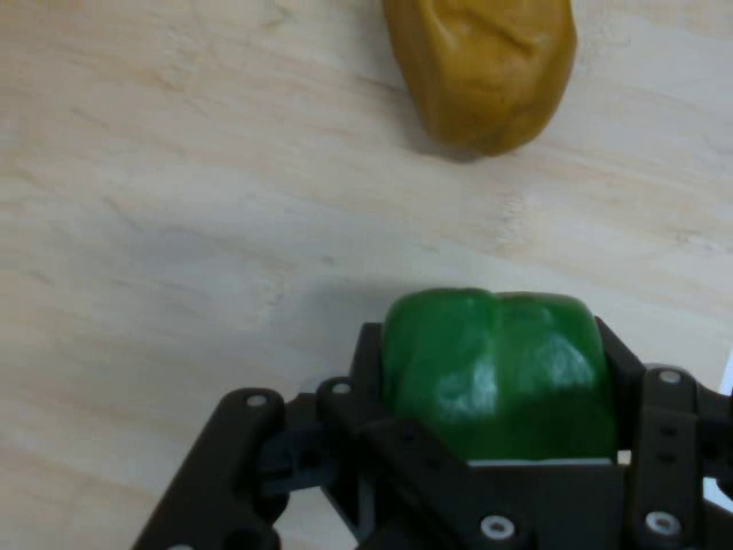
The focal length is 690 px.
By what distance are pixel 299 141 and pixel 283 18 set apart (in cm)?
4.5

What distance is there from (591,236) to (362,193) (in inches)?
3.30

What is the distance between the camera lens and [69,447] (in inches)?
10.06

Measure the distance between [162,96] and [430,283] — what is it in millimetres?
120

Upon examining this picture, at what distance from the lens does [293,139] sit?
254mm

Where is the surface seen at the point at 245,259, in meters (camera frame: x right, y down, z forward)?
(-0.045, -0.005, 0.254)

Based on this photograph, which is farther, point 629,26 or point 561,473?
point 629,26

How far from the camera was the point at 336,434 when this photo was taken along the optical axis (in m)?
0.135

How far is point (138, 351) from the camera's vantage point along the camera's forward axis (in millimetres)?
255

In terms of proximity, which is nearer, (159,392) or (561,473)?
(561,473)

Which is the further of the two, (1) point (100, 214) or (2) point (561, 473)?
(1) point (100, 214)

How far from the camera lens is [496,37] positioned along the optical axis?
7.90 inches

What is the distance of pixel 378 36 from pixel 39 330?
16.4 cm

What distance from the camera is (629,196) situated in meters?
0.249

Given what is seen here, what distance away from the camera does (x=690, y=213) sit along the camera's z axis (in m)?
0.249

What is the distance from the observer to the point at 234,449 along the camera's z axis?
12.2 centimetres

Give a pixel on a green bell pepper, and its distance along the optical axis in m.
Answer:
(498, 371), 0.156 m

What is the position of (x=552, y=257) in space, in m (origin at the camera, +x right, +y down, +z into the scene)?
(0.067, -0.006, 0.250)
